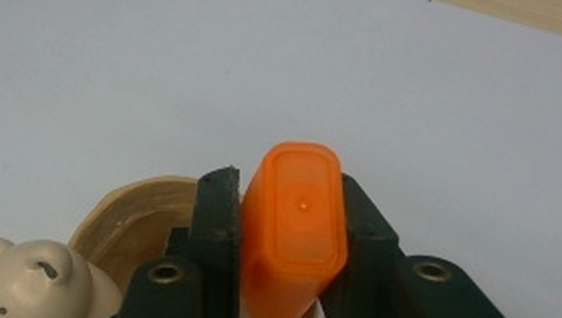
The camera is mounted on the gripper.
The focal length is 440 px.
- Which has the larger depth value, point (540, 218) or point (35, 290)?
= point (540, 218)
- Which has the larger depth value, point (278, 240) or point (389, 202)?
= point (389, 202)
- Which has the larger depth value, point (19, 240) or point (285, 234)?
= point (19, 240)
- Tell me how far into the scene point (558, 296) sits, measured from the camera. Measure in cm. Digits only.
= 18.7
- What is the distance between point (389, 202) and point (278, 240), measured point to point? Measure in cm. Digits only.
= 14.5
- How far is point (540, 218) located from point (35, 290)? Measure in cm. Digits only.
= 20.5
